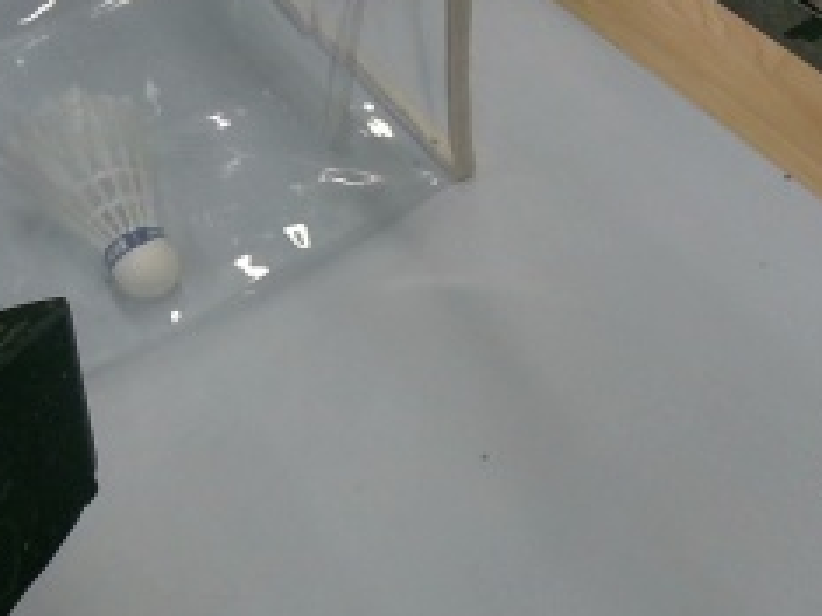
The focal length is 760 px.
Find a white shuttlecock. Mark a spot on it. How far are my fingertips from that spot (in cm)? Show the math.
Where the fingertips would meet: pixel (468, 383), depth ~ 11.2 cm
White shuttlecock: pixel (78, 155), depth ~ 35.2 cm
Ahead = object depth - fingertip depth = 35.2 - 11.2 = 24.0 cm
Right of the fingertips ~ -16.2 cm
Down from the fingertips ~ -9.1 cm
Distance = sqrt(ahead**2 + right**2 + down**2) = sqrt(24.0**2 + (-16.2)**2 + (-9.1)**2) = 30.4 cm
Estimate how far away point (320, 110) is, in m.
0.369
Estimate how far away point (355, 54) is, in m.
0.388
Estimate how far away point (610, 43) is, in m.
0.401
